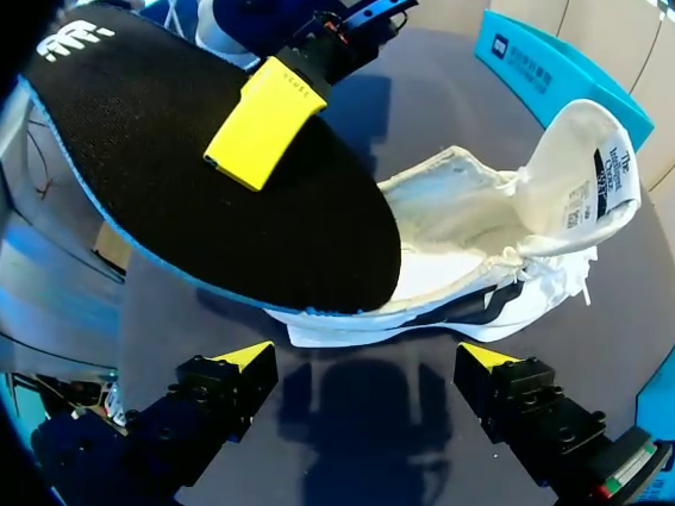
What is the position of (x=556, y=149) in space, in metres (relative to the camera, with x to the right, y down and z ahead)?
(0.106, -0.053, 0.080)

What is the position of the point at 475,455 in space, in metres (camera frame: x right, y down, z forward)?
(0.108, 0.169, 0.132)

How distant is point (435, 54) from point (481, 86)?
16.3cm

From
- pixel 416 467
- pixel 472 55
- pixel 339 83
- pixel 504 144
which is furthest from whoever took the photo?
pixel 472 55

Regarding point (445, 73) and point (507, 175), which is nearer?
point (507, 175)

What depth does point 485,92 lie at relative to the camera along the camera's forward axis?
323mm

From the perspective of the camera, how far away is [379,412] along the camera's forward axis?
16.3 centimetres

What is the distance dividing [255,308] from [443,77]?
0.470 m

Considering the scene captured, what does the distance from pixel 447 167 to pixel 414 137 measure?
0.195m

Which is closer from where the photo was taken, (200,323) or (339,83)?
(200,323)

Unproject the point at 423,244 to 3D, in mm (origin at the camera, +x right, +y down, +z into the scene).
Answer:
(66, -7, 186)

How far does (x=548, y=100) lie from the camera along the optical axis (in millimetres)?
243

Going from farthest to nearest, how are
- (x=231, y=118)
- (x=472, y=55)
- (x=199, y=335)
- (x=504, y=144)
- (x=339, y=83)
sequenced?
(x=472, y=55) > (x=339, y=83) > (x=504, y=144) > (x=199, y=335) > (x=231, y=118)

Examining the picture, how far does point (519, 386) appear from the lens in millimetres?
57

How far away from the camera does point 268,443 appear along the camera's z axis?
158mm

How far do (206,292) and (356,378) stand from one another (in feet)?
0.522

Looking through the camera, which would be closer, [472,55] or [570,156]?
[570,156]

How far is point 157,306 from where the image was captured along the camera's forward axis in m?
0.218

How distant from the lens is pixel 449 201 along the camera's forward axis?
0.451ft

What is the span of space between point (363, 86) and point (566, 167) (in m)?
0.351

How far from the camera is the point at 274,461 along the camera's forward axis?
151 millimetres

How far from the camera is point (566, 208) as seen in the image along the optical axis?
0.087 m

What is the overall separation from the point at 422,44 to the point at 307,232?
649 millimetres
